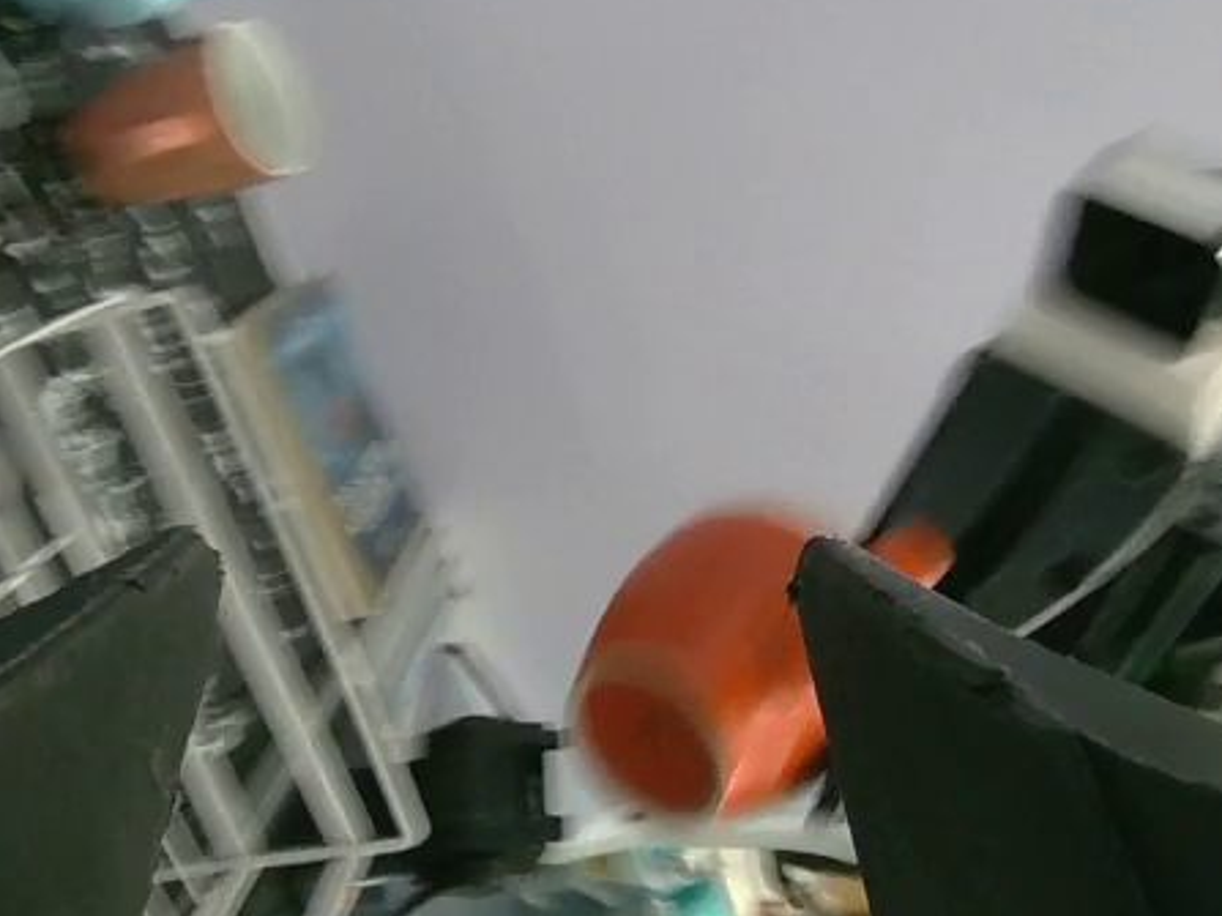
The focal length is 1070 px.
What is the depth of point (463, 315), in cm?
81.8
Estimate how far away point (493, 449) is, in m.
0.862
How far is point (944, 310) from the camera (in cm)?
74.8
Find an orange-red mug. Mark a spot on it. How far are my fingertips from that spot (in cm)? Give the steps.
Where the fingertips would meet: pixel (509, 545), depth ~ 14.9 cm
Orange-red mug: pixel (712, 657), depth ~ 20.6 cm
Ahead = object depth - fingertip depth = 20.6 - 14.9 = 5.7 cm
Right of the fingertips ~ 3.8 cm
Down from the fingertips ~ 2.9 cm
Distance = sqrt(ahead**2 + right**2 + down**2) = sqrt(5.7**2 + 3.8**2 + 2.9**2) = 7.4 cm
